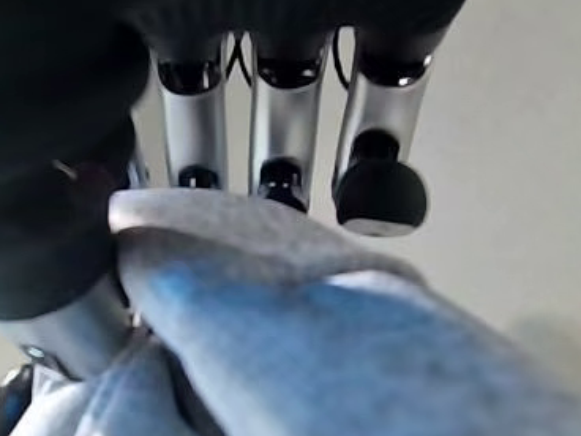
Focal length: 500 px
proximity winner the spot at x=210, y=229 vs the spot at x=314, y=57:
spot at x=210, y=229
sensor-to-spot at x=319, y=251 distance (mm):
85
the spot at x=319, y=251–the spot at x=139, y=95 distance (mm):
38
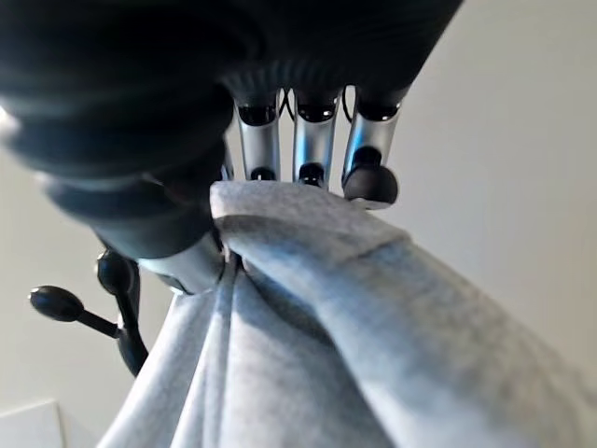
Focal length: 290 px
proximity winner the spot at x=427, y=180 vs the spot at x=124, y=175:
spot at x=124, y=175
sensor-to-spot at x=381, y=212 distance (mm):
502
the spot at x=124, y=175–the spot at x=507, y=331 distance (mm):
84
